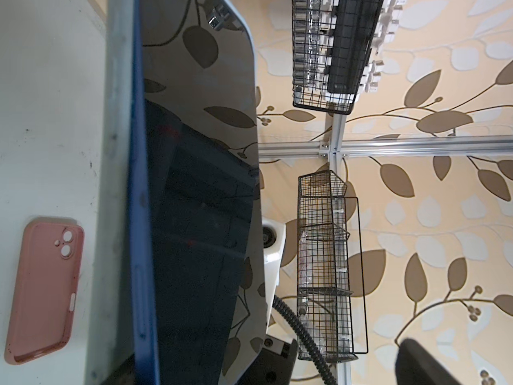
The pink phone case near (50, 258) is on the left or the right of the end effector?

left

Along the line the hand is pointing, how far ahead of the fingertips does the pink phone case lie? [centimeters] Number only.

21.8

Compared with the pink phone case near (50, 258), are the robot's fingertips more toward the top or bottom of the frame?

bottom

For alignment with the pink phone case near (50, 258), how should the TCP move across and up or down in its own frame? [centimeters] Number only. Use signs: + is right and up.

[-29.6, -13.3]

